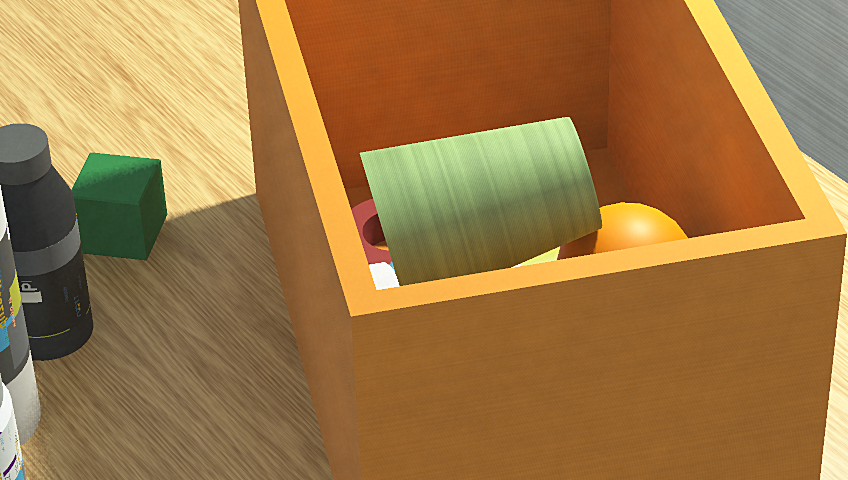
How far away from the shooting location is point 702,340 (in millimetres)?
952

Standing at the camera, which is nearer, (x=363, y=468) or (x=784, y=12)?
(x=363, y=468)

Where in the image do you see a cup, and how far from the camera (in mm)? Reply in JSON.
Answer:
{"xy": [482, 199], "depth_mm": 960}

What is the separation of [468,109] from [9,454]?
0.350 metres

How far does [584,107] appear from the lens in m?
1.234

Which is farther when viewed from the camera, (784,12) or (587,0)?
(784,12)

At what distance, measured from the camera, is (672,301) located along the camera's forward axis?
93.5 cm

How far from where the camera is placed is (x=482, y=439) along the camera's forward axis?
0.960m

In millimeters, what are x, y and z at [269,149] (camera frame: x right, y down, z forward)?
(-74, -43, 1124)

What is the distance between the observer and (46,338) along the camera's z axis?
1.133 metres

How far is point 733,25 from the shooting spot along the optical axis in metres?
1.579

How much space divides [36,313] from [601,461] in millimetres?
299

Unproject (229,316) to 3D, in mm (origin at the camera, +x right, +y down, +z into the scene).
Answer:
(-96, 38, 1163)

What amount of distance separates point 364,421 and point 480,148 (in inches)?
4.86

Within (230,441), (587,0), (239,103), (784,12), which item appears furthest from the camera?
(784,12)

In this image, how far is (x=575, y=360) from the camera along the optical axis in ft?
3.097

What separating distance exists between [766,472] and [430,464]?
0.152 m

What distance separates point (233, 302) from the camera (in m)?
1.171
